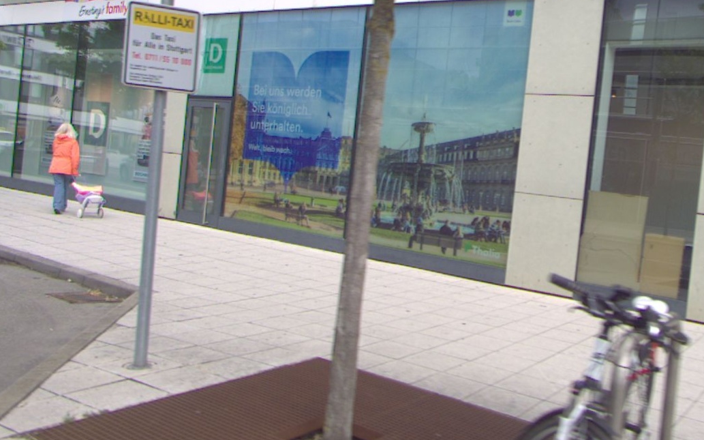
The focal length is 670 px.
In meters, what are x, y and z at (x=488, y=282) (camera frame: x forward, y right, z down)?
(8.72, 1.80, 0.80)

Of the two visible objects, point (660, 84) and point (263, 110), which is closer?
point (660, 84)

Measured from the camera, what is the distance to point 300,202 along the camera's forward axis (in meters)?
11.1

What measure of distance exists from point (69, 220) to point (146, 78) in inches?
341

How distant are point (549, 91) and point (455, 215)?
6.94 feet

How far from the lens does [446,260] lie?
30.0ft

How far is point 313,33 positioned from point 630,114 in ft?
17.2

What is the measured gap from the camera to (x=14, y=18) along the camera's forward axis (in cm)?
1723

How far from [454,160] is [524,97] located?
1.32m

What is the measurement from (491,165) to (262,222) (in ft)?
14.6

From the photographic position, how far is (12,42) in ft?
58.0

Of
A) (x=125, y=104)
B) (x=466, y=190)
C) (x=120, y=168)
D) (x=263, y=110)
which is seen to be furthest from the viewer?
(x=125, y=104)

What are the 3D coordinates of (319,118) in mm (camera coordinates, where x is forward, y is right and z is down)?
(10845, -467, -1551)

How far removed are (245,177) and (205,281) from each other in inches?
168

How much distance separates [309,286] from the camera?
801 centimetres

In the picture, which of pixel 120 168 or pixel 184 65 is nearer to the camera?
pixel 184 65

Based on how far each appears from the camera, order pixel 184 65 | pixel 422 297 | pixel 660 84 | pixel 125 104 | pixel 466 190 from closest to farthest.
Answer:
1. pixel 184 65
2. pixel 422 297
3. pixel 466 190
4. pixel 660 84
5. pixel 125 104

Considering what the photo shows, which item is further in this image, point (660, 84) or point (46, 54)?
point (46, 54)

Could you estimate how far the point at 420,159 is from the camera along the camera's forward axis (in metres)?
9.63

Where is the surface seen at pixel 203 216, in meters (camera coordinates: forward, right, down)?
(12.53, -2.56, -0.07)

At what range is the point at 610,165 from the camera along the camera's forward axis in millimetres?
10373

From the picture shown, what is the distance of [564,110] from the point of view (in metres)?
8.01

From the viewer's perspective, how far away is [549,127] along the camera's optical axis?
815cm
